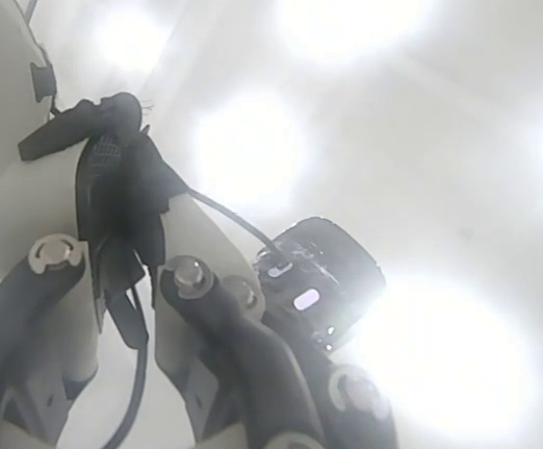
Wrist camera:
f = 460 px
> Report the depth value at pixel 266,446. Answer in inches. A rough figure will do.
Roughly 3 in
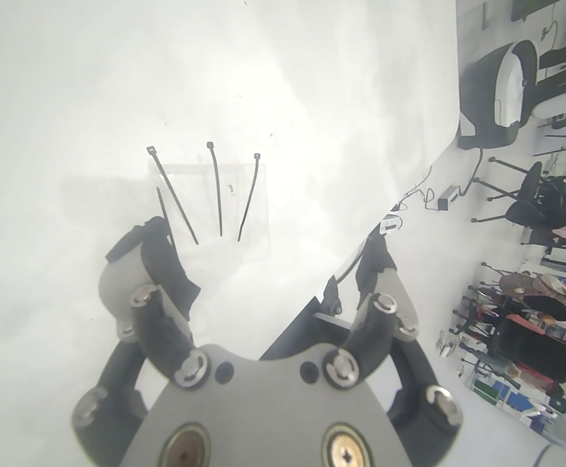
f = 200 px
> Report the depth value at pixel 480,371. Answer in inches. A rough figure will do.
Roughly 118 in
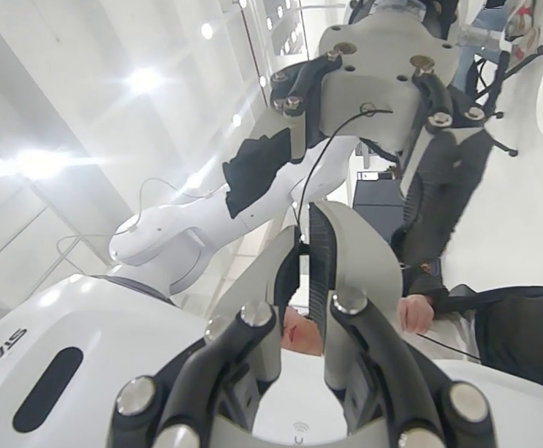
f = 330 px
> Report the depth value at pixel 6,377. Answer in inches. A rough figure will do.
Roughly 12 in
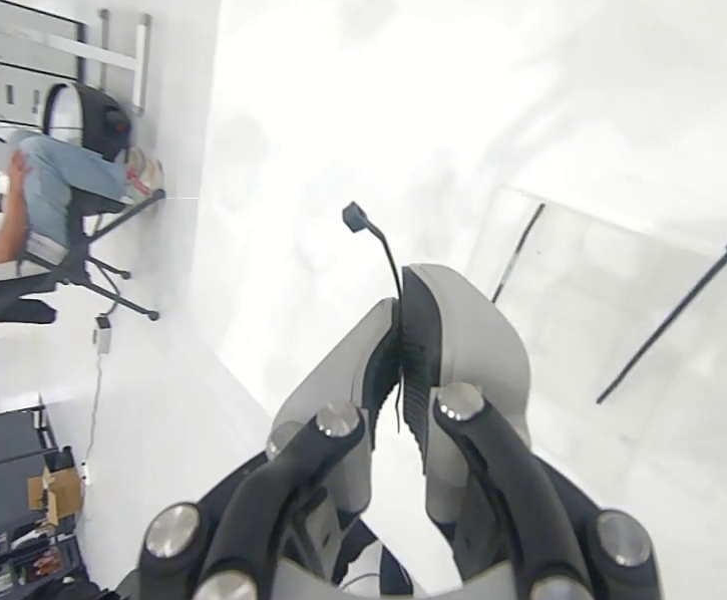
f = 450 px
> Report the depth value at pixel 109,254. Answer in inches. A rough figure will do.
Roughly 126 in
